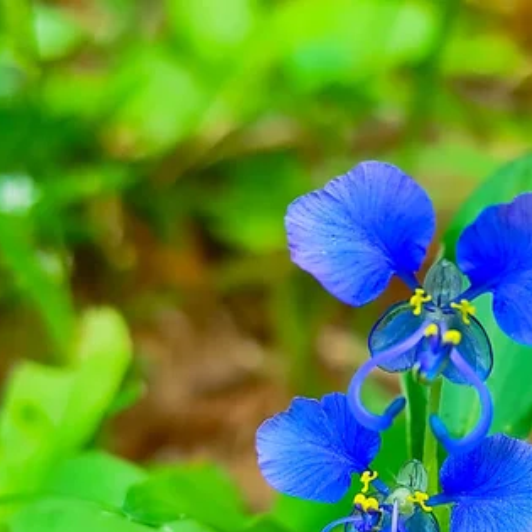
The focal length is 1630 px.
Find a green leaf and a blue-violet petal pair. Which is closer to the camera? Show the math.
Green leaf: pixel (505, 352), depth ~ 15.7 cm
Blue-violet petal pair: pixel (443, 308), depth ~ 13.0 cm
Depths: 13.0 < 15.7
Closer: blue-violet petal pair
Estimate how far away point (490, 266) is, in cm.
12.9
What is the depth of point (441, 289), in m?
0.13
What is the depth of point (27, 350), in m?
0.23
